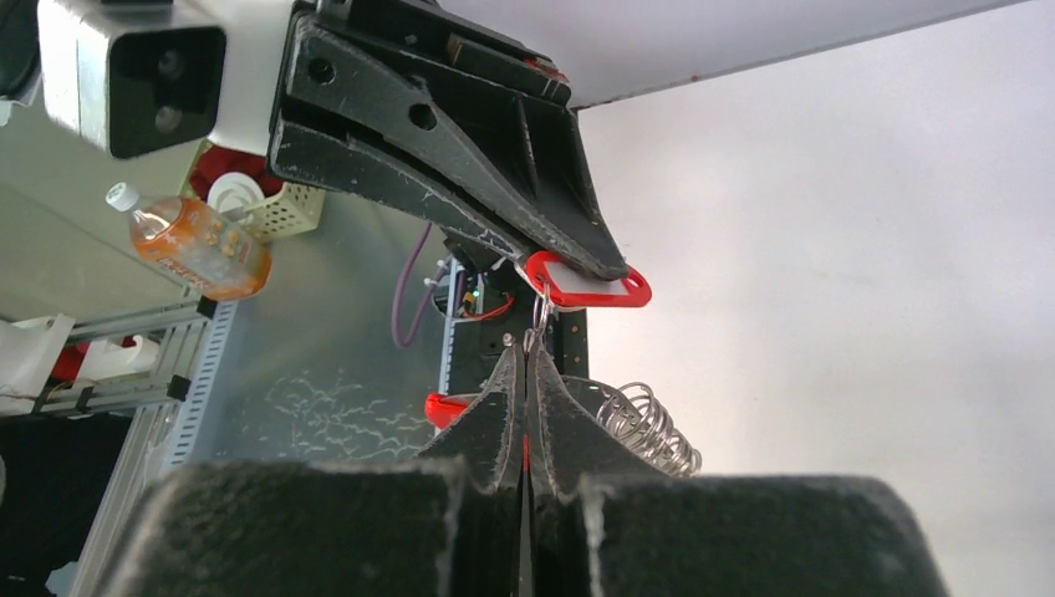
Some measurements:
Q: To find the orange bottle at (188, 239) in the image after spotting the red key tag at (576, 291), should I look right or left?
A: Left
Q: If a robot cleared objects in order of distance from the camera, nearest first, would the red key tag at (576, 291) be cleared before the orange bottle at (188, 239)?
A: Yes
Q: Suppose the red key tag at (576, 291) was accidentally set down in the orange bottle at (188, 239)'s spot. To return it, should it go left or right in this view?
A: Right
